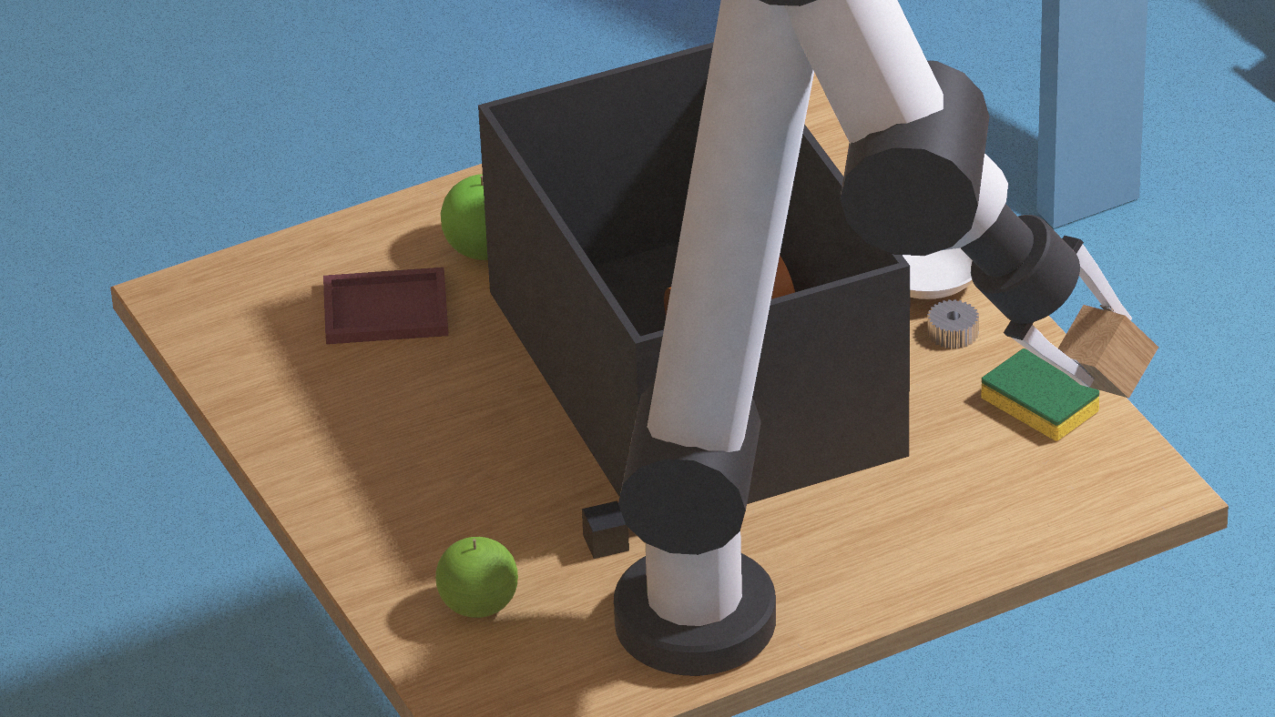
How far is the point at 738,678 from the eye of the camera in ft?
13.984

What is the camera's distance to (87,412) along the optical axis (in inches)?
226.95

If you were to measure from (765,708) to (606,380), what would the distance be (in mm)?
1034

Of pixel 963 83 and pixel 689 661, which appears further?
pixel 689 661

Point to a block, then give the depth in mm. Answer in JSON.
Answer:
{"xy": [605, 530], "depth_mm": 4369}

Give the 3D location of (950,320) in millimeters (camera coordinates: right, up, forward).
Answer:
(290, 35, 4597)

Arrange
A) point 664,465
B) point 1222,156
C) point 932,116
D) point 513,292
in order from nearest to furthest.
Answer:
point 932,116, point 664,465, point 513,292, point 1222,156

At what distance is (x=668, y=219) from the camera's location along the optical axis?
4707mm

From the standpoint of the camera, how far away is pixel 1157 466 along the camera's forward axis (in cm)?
446.1

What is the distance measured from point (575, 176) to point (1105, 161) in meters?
1.457

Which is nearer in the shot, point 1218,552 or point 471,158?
point 1218,552

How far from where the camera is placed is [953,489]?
4.444 meters

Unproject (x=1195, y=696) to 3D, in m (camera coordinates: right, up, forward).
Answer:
(0.600, -0.364, 5.338)

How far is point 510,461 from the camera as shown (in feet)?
14.740

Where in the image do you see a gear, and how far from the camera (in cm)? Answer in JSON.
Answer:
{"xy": [953, 324], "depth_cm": 459.3}

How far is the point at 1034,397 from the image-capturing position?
4501 millimetres

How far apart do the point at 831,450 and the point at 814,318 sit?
0.159m

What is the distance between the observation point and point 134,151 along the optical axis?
6.153m

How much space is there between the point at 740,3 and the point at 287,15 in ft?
8.457
